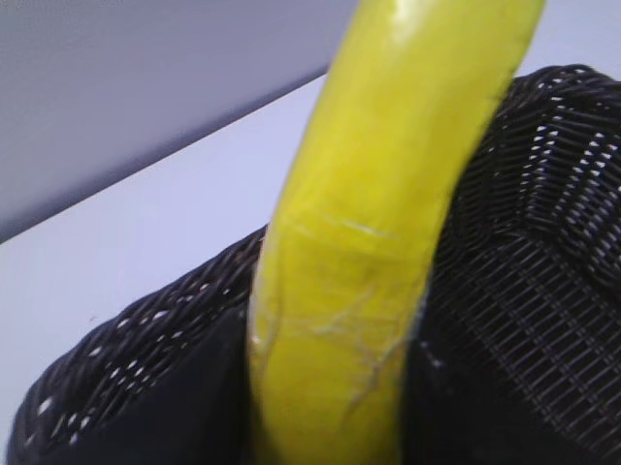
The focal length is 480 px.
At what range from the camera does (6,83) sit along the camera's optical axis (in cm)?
28.7

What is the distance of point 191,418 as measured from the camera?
0.08 m

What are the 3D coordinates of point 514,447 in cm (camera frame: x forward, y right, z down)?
(6.5, 2.8, 3.1)

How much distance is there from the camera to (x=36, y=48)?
0.29 meters

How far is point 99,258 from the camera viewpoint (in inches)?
11.13

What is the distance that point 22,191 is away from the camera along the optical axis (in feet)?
1.05

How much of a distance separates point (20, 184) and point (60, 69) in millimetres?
82

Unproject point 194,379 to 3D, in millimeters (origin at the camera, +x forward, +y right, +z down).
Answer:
(86, -21, 29)

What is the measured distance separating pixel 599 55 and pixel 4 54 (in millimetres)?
385

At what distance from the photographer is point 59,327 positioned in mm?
262

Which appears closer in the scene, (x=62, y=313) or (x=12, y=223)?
(x=62, y=313)

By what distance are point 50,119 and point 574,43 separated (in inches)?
14.38

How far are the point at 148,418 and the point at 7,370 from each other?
22.9 centimetres

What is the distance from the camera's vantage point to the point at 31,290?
27.4cm

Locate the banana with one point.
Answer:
(377,232)

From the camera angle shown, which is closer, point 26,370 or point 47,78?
point 26,370

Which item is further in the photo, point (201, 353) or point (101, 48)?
point (101, 48)

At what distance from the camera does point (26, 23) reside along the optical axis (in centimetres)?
27.7
